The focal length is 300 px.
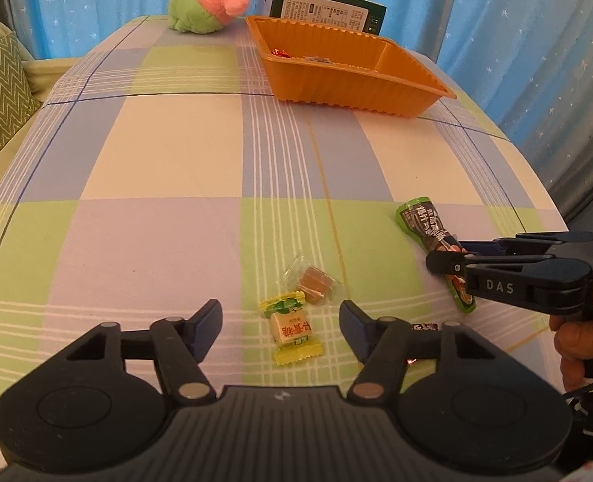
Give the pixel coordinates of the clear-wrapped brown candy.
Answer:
(316, 282)

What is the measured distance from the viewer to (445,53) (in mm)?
710

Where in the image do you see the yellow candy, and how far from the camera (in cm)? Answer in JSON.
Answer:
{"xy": [291, 329], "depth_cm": 18.1}

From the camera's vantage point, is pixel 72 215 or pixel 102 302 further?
pixel 72 215

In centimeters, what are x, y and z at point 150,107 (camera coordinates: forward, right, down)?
(29.2, -17.0, -15.6)

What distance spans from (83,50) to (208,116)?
1062 millimetres

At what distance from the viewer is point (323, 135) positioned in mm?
321

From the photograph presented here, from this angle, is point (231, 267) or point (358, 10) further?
point (358, 10)

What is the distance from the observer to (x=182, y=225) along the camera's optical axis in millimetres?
219

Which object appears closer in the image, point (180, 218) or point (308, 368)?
point (308, 368)

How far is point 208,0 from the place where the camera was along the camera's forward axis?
37.9cm

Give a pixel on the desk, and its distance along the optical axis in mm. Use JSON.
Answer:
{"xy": [169, 160], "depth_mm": 253}

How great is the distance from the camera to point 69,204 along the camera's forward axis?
0.202 m

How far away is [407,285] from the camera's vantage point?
234 millimetres

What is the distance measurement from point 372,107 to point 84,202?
35.6 cm

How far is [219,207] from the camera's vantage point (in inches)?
9.30

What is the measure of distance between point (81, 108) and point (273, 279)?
0.321 metres

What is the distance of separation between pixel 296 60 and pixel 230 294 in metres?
0.240

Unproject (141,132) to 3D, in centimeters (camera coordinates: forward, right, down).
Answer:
(26.6, -16.2, -11.3)

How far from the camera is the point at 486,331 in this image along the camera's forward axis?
222mm
